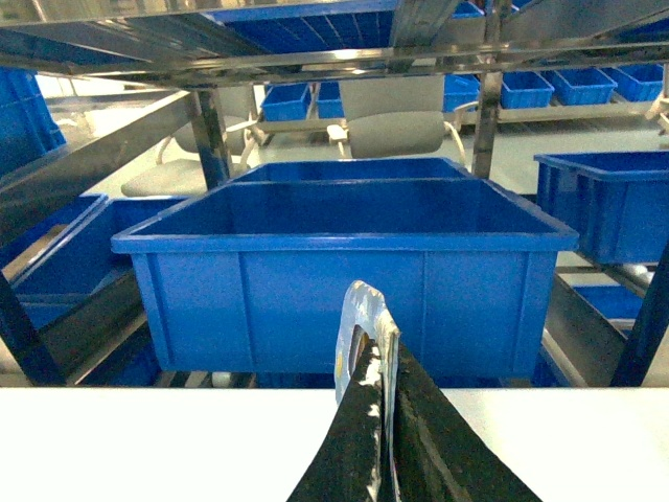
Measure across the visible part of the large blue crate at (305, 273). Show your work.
True size ≈ 43.2 cm
Opposite edges: (135, 270), (551, 279)
Size in pixels = sqrt((551 - 135)^2 + (279 - 270)^2) = 416 px
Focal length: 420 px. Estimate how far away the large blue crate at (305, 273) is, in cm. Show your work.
Distance from the camera = focal length * true size / size in pixels = 420 * 43.2 / 416 = 43.6 cm
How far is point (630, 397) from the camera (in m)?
0.366
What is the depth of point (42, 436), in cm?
36.7
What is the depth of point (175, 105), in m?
0.885
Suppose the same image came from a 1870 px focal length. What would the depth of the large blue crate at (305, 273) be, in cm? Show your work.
Distance from the camera = focal length * true size / size in pixels = 1870 * 43.2 / 416 = 194.2 cm
